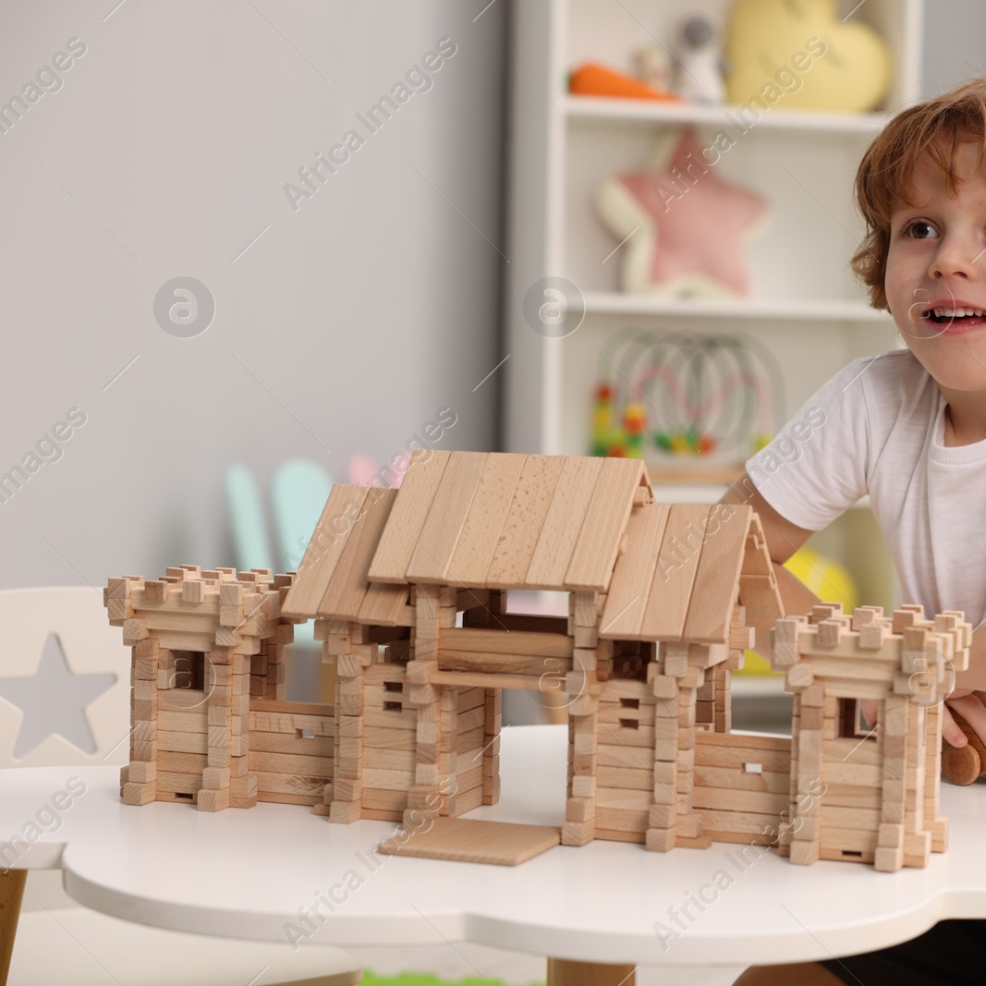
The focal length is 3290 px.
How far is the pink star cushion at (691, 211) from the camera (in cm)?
380.5
